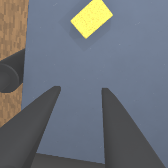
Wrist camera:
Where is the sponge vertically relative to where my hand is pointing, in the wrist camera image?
Up by 40 mm.
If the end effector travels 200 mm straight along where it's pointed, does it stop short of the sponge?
Yes.
